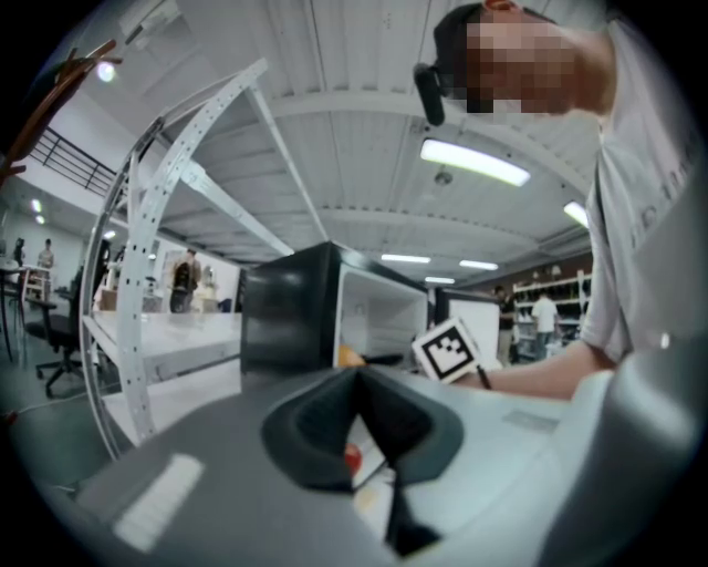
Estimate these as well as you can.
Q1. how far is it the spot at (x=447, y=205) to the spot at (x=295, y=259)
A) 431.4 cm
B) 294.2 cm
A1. B

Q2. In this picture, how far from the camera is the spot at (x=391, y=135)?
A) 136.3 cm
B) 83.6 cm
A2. A

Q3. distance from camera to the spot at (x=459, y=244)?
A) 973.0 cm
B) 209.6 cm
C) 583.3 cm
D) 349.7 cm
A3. D

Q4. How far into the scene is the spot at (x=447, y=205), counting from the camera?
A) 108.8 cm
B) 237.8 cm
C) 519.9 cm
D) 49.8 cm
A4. B

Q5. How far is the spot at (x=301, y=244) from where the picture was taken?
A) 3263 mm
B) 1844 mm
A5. B

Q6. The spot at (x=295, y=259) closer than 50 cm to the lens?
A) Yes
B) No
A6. A

